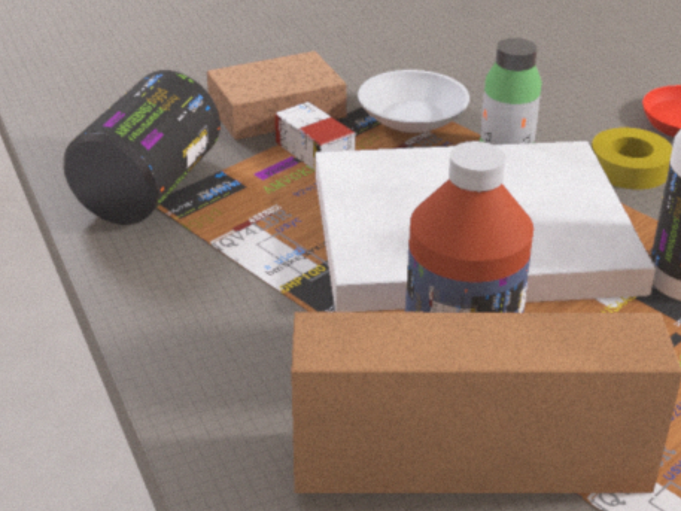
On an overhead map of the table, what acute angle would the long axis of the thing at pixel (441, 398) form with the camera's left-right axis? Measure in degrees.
0°

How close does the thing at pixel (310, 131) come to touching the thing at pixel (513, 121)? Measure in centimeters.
10.0 centimeters

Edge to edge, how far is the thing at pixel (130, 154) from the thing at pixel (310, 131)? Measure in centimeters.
5.0 centimeters

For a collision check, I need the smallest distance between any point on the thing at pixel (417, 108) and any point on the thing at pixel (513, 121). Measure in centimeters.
2.0 centimeters

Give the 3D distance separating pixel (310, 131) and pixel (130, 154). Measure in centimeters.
15.7 centimeters

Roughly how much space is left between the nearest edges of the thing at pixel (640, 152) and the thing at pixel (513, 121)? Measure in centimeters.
4.4 centimeters

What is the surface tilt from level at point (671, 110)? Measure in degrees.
0°

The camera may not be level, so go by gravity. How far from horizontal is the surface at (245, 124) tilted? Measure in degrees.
90°

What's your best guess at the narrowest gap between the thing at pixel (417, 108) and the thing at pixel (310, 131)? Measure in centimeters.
3.3 centimeters

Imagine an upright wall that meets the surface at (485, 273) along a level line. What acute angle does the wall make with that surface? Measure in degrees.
0°

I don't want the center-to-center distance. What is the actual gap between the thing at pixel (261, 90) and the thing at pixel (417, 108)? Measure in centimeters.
1.0 centimeters

